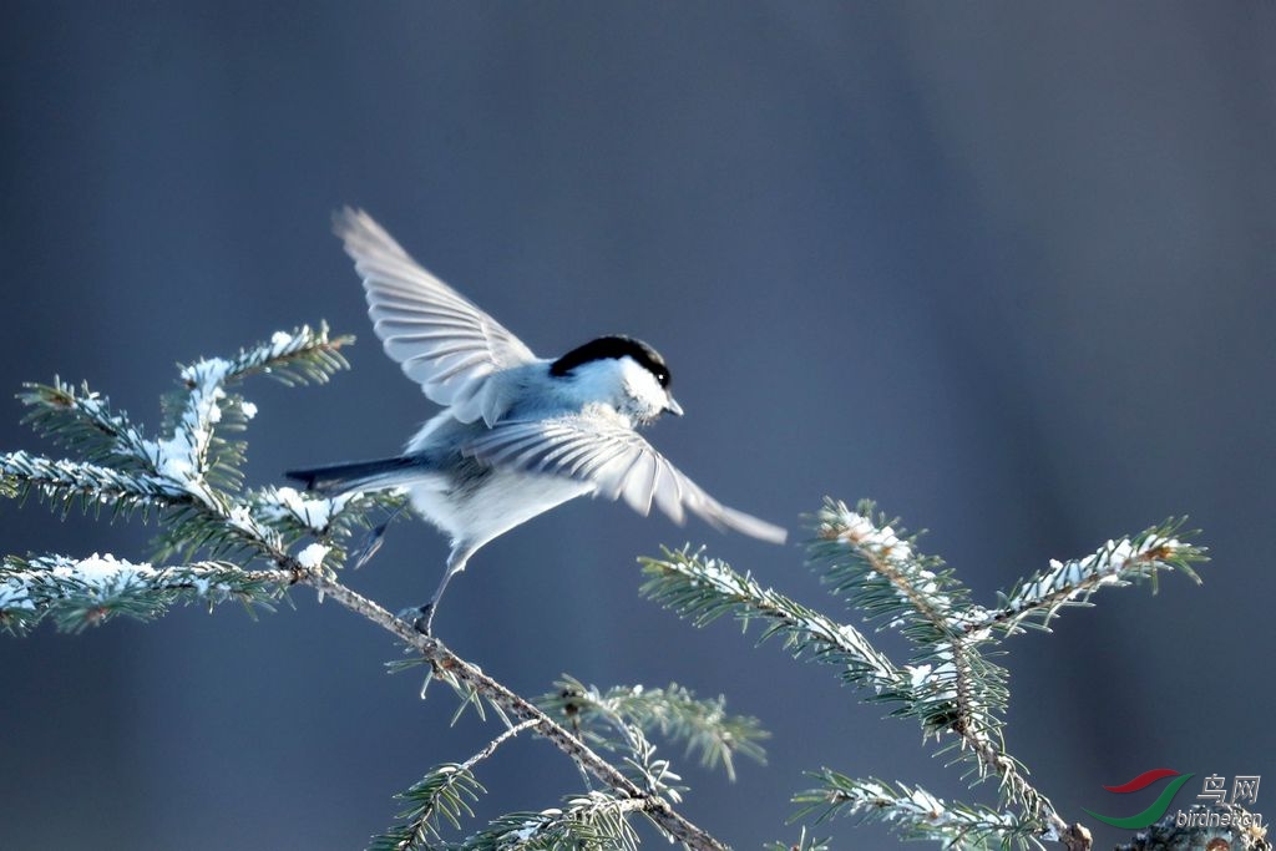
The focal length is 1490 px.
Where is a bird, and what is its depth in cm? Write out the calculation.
Pixel: (509, 418)
Endpoints: (335, 233), (784, 540)
Apparent size = √((784 − 335)² + (540 − 233)²) = 544 px
Real size ≈ 11.5 cm
Depth = focal length × real size ÷ apparent size = 1490 × 11.5 ÷ 544 = 31.5 cm
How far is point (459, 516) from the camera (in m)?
0.305
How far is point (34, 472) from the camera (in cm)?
24.1
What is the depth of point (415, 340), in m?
0.337
